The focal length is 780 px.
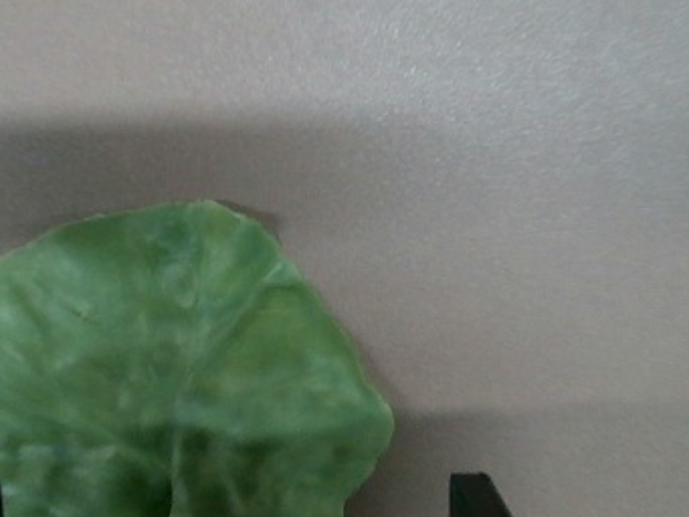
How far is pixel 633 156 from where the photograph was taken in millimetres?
188

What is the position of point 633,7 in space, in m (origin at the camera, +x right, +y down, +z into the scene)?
(0.066, -0.058, 0.182)

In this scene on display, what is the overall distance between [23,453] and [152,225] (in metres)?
0.064

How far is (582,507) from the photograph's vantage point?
20.3 cm

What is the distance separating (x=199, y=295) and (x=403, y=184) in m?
0.055

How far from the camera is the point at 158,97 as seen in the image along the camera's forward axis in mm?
178

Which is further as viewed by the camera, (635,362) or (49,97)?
(635,362)

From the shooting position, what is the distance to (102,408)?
7.27 inches

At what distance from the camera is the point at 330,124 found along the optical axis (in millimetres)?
182

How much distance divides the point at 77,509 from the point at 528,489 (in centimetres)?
11.1

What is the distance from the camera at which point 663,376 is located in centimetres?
19.8

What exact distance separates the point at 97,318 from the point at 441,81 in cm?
9.7

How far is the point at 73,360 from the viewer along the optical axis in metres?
0.182

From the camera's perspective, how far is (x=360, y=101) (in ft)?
0.595

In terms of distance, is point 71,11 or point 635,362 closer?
point 71,11

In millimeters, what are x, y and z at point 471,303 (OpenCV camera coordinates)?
(30, 11, 192)

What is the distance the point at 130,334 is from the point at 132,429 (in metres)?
0.023

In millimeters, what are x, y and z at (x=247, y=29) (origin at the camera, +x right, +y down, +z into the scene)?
(-23, -53, 177)

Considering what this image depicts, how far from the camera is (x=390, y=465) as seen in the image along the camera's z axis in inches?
7.81

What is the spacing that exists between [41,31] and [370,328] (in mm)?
105
